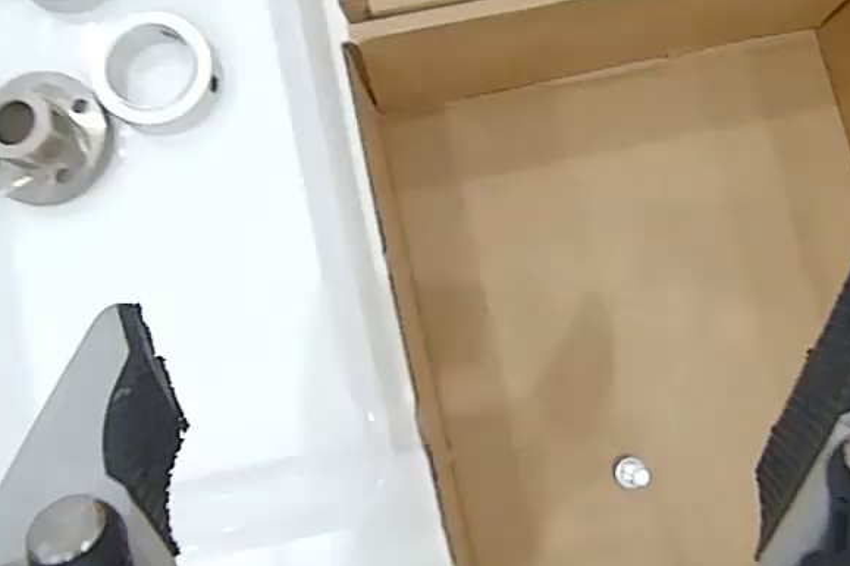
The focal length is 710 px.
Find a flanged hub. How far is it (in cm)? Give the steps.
Pixel: (40, 137)
Opposite edges: (12, 198), (73, 78)
Apparent span = √((73 − 12)² + (198 − 78)²) = 135 px
True span ≈ 5.5 cm
Depth = focal length × true span ÷ apparent span = 710 × 5.5 ÷ 135 = 28.9 cm
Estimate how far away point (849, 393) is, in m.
0.087
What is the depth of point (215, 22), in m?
0.305
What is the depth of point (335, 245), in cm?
29.5
